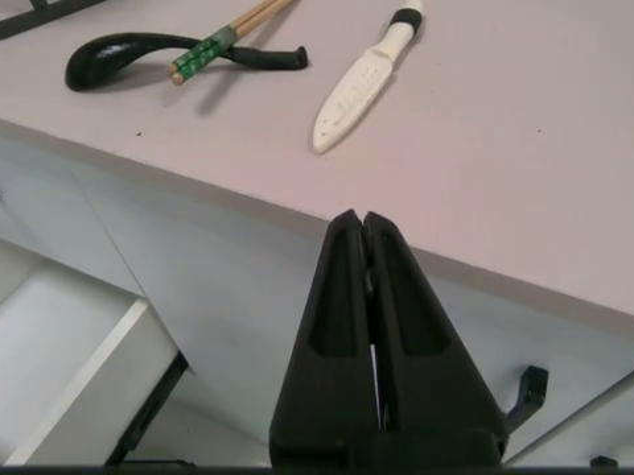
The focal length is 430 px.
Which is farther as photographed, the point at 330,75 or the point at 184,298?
the point at 184,298

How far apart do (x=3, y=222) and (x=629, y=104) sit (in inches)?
23.49

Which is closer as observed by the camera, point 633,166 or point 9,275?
point 633,166

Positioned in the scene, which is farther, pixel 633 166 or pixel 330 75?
pixel 330 75

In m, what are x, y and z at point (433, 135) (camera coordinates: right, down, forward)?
(0.071, -0.062, 0.259)

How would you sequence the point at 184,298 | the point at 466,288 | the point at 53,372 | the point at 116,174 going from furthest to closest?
the point at 53,372 → the point at 184,298 → the point at 116,174 → the point at 466,288

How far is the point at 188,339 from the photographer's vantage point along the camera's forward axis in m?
0.51

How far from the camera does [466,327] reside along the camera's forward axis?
25.1 cm

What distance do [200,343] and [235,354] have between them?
0.189 feet

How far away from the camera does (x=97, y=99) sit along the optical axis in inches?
11.39

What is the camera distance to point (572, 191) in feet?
0.74

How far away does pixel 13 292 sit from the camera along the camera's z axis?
687 mm

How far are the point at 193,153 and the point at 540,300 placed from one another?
20.0 cm

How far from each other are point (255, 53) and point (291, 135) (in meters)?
0.09

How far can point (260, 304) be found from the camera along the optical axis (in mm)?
349

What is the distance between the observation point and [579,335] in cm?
21.9

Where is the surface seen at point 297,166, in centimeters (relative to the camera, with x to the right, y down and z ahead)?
(-1.1, -3.9, 24.0)

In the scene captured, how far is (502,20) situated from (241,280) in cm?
32.1

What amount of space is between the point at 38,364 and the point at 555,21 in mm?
751

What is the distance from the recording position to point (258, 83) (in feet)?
0.98

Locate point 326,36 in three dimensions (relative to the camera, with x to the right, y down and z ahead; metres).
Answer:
(0.008, -0.165, 0.350)

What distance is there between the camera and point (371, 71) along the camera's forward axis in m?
0.29

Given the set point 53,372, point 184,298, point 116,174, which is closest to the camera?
point 116,174
